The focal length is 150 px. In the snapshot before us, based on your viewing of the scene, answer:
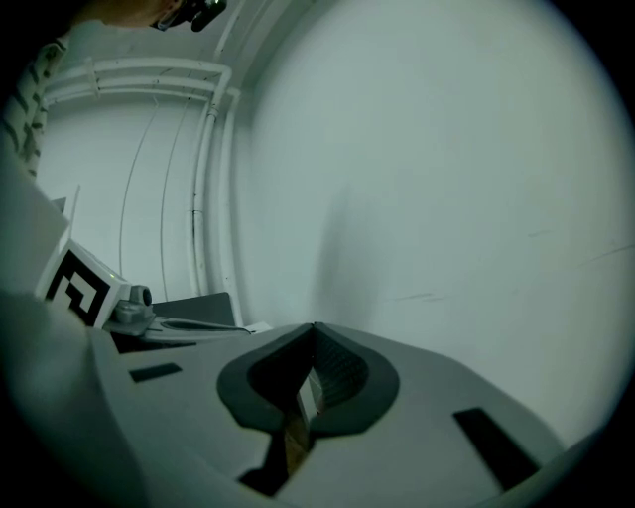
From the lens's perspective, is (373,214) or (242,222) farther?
(242,222)

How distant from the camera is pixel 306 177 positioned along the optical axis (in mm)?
596

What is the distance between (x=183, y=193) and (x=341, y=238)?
1117 millimetres

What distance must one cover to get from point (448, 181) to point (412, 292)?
266 mm

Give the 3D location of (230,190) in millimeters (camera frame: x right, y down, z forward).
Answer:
(-671, -484, 1046)

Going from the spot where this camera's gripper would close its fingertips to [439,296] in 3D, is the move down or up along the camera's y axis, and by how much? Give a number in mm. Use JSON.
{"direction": "down", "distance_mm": 46}

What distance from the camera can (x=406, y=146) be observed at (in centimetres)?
29.1

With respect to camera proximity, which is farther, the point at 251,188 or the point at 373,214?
the point at 251,188

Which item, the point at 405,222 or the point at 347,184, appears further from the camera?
the point at 347,184

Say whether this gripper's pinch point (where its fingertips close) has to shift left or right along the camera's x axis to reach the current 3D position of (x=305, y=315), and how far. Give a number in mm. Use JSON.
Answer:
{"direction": "left", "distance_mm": 44}

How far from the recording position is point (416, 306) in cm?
31.6

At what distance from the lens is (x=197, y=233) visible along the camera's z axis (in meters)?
0.82

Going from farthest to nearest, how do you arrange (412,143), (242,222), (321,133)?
(242,222) → (321,133) → (412,143)

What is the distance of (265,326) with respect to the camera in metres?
0.85

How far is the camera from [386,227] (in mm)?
365

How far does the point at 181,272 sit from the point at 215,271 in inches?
8.98

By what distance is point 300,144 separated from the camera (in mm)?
612

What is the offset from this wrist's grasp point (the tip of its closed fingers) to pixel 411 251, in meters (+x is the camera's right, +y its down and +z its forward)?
(0.233, -0.055, 0.215)

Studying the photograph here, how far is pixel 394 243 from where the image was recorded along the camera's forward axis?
35.3cm

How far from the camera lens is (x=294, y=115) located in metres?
0.63

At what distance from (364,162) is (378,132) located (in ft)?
0.31

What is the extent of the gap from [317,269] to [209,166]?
46.89 inches

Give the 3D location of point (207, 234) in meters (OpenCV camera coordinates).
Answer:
(-0.746, -0.122, 0.906)

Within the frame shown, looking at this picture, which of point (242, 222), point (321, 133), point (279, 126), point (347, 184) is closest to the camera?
point (347, 184)

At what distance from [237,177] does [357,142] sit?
1083 mm

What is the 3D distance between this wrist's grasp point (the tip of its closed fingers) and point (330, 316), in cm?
48.9

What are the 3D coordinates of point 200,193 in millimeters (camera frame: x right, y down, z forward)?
(-797, -405, 856)
